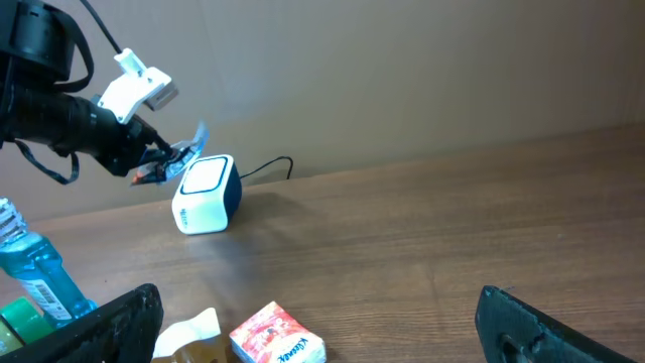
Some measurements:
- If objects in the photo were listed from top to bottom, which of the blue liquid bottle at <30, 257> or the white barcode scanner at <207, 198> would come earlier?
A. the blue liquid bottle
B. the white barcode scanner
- B
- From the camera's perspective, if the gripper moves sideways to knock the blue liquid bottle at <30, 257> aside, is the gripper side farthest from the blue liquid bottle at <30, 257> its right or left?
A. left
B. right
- B
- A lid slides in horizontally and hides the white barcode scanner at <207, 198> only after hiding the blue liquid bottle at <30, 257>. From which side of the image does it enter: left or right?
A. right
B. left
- B
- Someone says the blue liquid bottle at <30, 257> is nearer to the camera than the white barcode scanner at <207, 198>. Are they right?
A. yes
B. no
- A
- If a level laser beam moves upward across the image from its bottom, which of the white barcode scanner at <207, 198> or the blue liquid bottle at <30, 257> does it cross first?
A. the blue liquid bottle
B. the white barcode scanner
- A
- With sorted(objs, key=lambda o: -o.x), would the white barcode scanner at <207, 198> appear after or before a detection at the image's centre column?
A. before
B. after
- B
